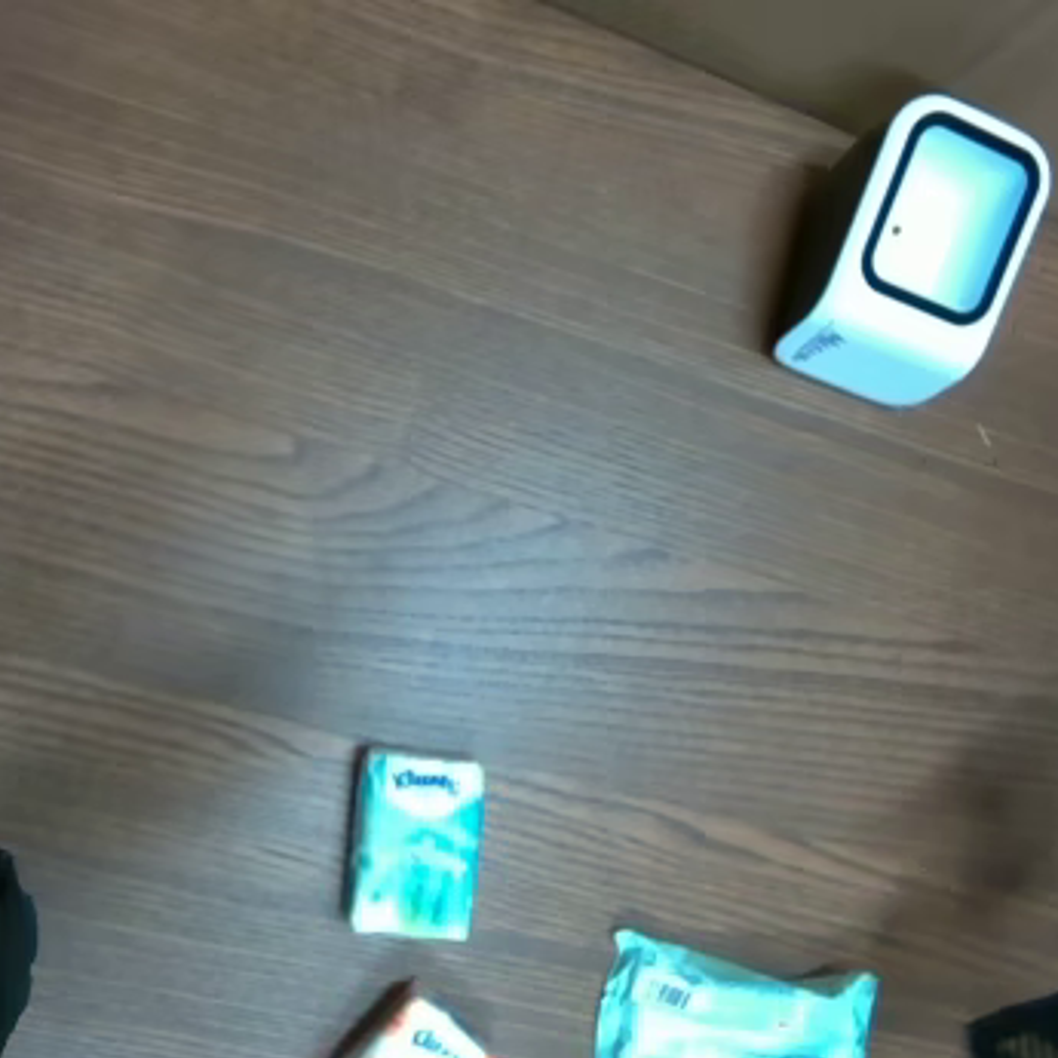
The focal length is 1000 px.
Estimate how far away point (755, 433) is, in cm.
51.0
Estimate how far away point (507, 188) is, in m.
0.488
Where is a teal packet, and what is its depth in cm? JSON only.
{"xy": [716, 1038], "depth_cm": 46.1}
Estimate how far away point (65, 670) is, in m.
0.415
